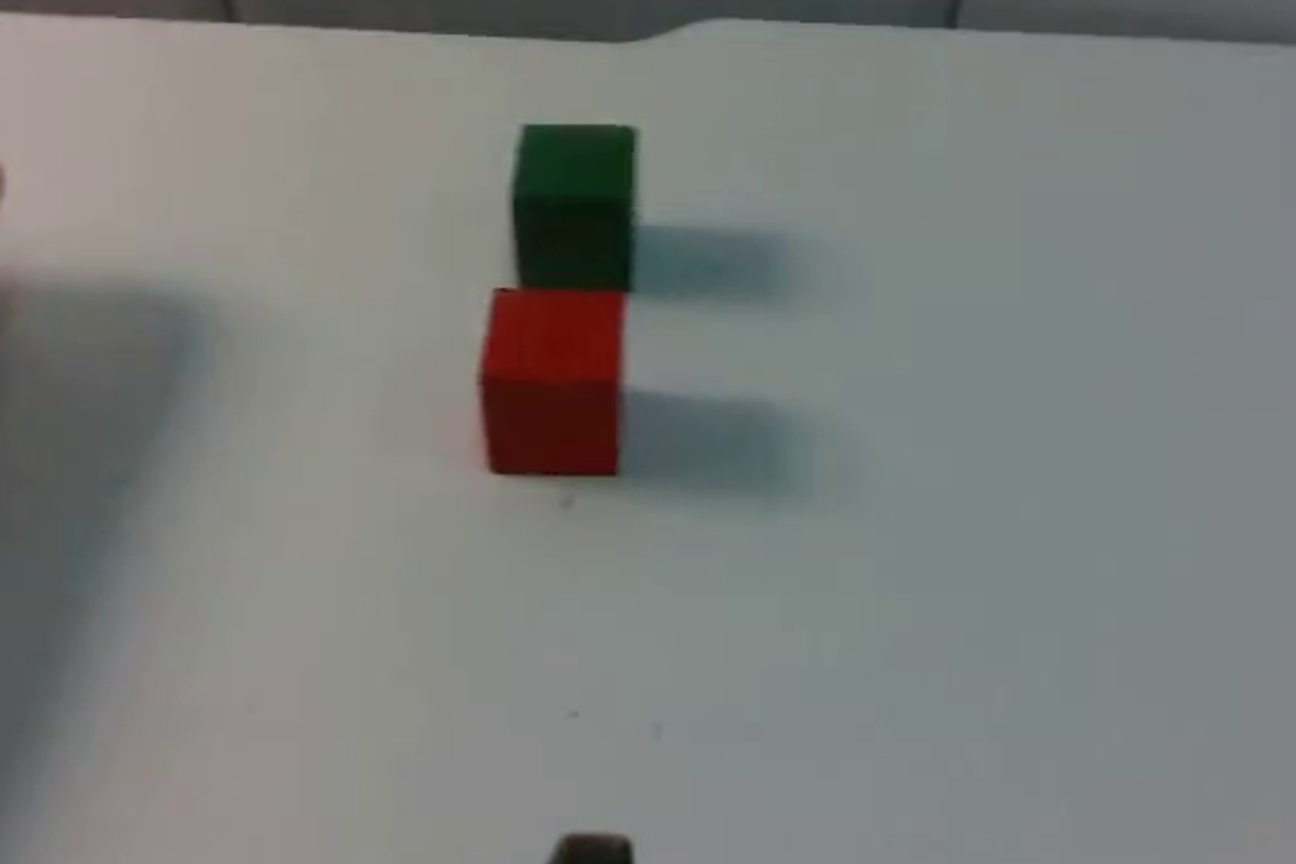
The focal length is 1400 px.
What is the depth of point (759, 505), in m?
0.519
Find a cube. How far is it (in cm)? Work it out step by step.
Pixel: (575, 192)
Opposite edges: (513, 207), (633, 207)
Span in pixels = 633 - 513 = 120 px
Real span ~ 4.8 cm
Depth = focal length * real span / span in pixels = 1400 * 4.8 / 120 = 56.0 cm
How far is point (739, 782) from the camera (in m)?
0.441
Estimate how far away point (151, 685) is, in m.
0.465
